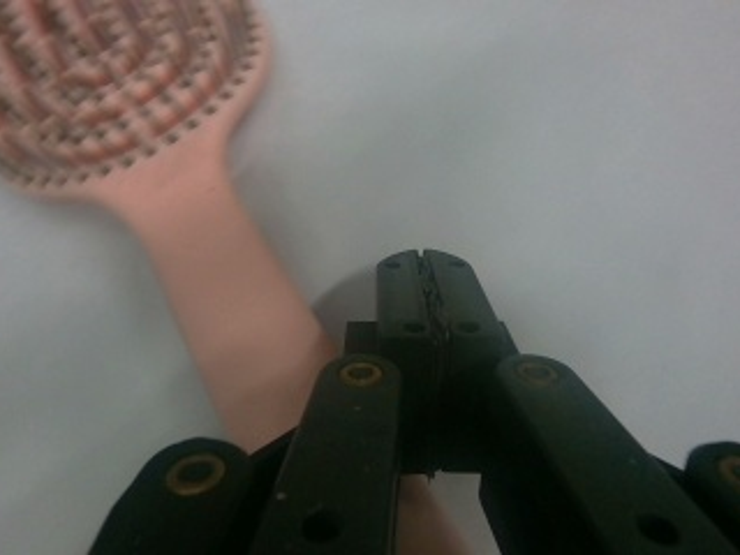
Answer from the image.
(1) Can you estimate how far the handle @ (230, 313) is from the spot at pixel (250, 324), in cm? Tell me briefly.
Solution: Between the spot at pixel (250, 324) and the handle @ (230, 313), the distance is 0.4 cm.
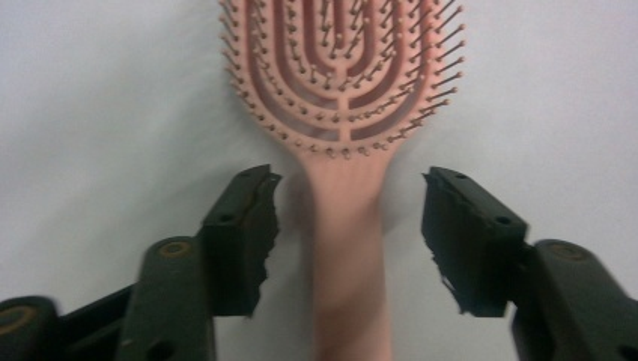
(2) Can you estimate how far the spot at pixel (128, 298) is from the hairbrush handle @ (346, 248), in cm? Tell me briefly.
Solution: Between the hairbrush handle @ (346, 248) and the spot at pixel (128, 298), the distance is 5.1 cm.
